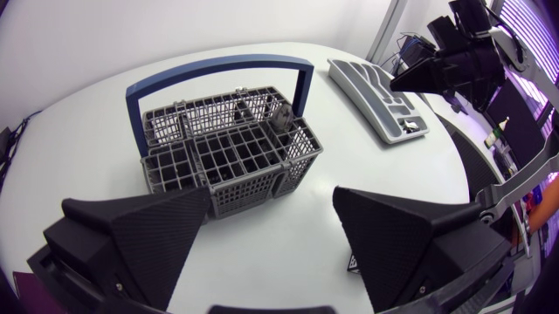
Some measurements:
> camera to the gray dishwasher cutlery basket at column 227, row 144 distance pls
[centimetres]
24.3
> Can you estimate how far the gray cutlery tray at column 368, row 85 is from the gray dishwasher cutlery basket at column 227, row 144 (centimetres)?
52.6
